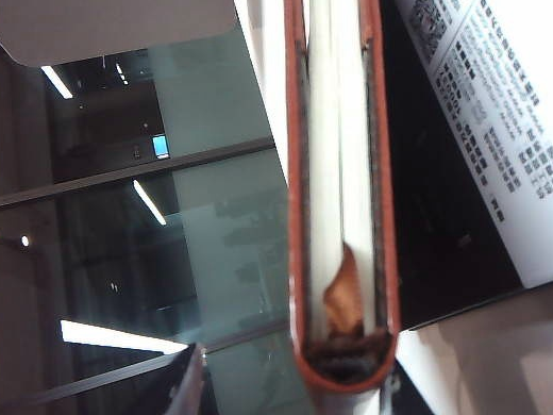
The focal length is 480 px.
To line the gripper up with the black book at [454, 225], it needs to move 4.6 centimetres right.
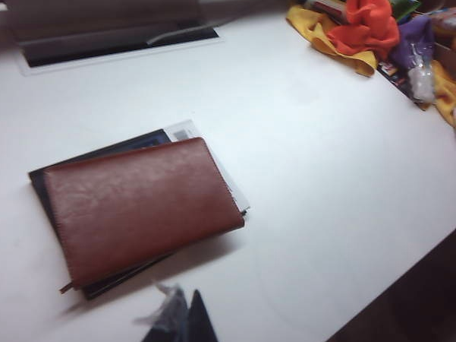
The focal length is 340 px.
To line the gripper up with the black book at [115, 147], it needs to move 14.4 centimetres left.
